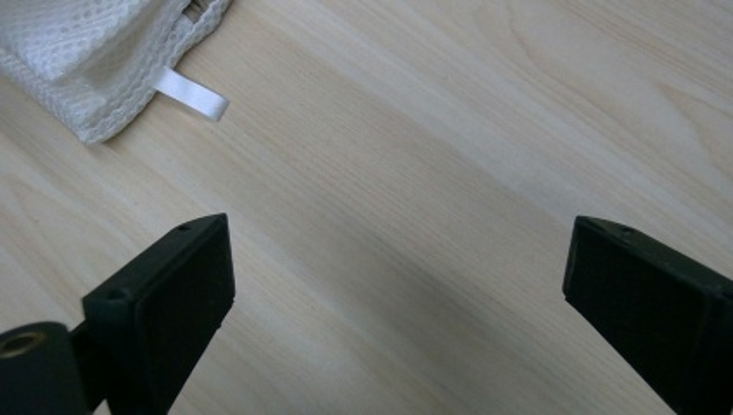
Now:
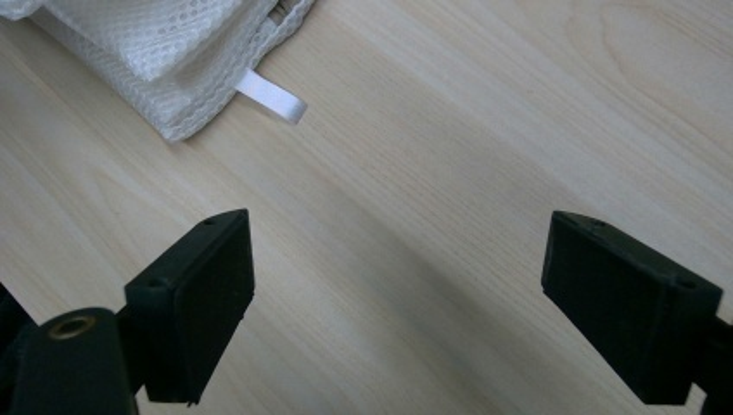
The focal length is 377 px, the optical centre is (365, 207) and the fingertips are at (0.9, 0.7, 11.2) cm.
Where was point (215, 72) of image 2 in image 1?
[130, 71]
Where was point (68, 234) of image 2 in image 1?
out of view
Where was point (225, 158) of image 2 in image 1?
[148, 158]
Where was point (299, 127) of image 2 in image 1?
[222, 123]
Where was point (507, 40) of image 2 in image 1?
[421, 30]
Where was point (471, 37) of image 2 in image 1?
[386, 28]
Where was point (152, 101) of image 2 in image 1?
[64, 102]
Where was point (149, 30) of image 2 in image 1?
[50, 28]
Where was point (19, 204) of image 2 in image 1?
out of view
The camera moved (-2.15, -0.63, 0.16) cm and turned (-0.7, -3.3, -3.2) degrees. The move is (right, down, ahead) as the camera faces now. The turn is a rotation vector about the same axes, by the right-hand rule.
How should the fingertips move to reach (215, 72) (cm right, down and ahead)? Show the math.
In image 1: (130, 71)
Lens distortion: small
Without the rotation = (130, 71) rotated by (0.7, 3.3, 3.2) degrees = (166, 58)
Shift in x = 166 − 215 = -49 px
Pixels from centre = 166 − 365 = -199 px
Depth = (focal length × move right − pixels from centre × move ahead) ÷ shift = (377 × (-2.15) − (-199) × 0.16) ÷ (-49) = (-810.55 − (-31.84)) ÷ (-49) = -778.71 ÷ (-49) = 15.9 cm
Right of the camera = (x − centre x) × depth ÷ focal length = (215 − 365) × 15.9 ÷ 377 = -6.3 cm
Down from the camera = (y − centre y) × depth ÷ focal length = (72 − 207) × 15.9 ÷ 377 = -5.7 cm
Offset = (right, down, depth) − fingertips = (-6.3, -5.7, 15.9) − (0.9, 0.7, 11.2) = (-7.2, -6.4, 4.7) cm
Is that point where the fingertips would close? no
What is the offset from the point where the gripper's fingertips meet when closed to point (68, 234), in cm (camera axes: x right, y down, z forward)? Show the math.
In image 1: out of view, so can't triangulate
Depth by eye ≈ 17.1 cm
Right of the camera ≈ -13.7 cm
Down from the camera ≈ 1.2 cm
Offset = (right, down, depth) − fingertips = (-13.7, 1.2, 17.1) − (0.9, 0.7, 11.2) = (-14.6, 0.5, 5.9) cm
Is that point where the fingertips would close? no
